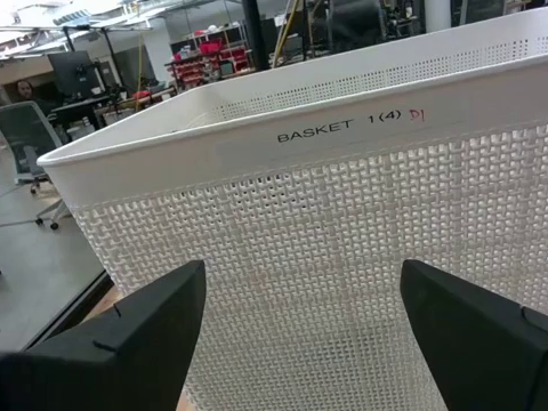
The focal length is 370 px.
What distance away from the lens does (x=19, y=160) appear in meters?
3.264

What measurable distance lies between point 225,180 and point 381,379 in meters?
0.138

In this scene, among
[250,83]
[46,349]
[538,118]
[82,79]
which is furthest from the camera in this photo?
[82,79]

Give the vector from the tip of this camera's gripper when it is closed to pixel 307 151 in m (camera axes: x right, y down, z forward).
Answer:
(0.004, -0.041, 0.037)

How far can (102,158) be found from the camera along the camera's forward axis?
153 mm

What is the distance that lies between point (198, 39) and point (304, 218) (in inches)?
234.95

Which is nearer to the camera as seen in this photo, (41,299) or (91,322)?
(91,322)

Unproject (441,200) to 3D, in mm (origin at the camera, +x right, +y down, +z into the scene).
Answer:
(69, -2, 152)

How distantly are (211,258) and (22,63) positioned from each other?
6.342 m

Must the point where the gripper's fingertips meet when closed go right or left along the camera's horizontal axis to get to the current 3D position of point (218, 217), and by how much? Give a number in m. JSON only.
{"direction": "left", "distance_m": 0.034}

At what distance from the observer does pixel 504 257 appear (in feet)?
0.530

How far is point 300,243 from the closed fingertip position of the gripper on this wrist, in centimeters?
5.6

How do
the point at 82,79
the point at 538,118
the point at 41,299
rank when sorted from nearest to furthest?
the point at 538,118 → the point at 41,299 → the point at 82,79

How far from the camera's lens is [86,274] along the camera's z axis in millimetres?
2452

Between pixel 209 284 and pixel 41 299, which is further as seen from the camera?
pixel 41 299

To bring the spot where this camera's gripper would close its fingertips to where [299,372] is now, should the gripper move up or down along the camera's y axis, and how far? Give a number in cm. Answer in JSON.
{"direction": "down", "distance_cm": 7.1}

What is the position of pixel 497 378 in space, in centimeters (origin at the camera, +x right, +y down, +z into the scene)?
(4.1, 3.2, 6.7)

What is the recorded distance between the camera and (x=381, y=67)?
0.401 m

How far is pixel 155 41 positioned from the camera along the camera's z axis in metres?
5.423

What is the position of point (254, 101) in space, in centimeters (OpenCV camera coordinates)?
(-2.3, -11.9, 42.3)

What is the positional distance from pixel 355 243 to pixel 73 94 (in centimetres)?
485.4

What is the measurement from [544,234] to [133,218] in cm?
17.9

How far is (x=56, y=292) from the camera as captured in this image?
231.4 cm

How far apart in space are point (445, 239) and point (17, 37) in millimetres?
6448

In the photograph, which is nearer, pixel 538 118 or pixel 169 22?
pixel 538 118

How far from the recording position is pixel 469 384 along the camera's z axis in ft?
0.247

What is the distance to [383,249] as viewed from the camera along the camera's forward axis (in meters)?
0.164
